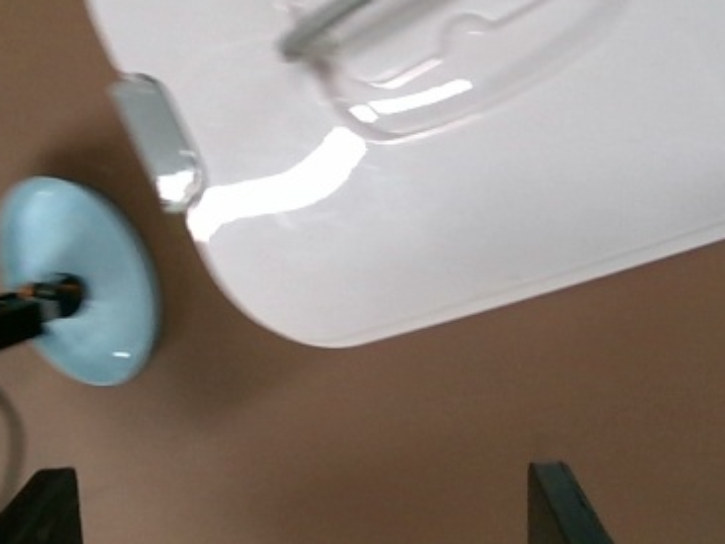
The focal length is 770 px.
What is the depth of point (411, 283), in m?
0.307
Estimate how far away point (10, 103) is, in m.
0.645
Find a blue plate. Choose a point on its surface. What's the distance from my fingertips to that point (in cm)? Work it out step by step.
Where the fingertips would meet: at (303, 479), depth ~ 16.4 cm
Blue plate: at (54, 228), depth ~ 64.1 cm
Forward = object depth - fingertip depth = 64.1 - 16.4 = 47.7 cm
Right of the fingertips ~ -24.1 cm
Down from the fingertips ~ -3.7 cm
Straight-line distance = sqrt(forward**2 + right**2 + down**2) = sqrt(47.7**2 + (-24.1)**2 + (-3.7)**2) = 53.6 cm
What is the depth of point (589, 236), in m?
0.266
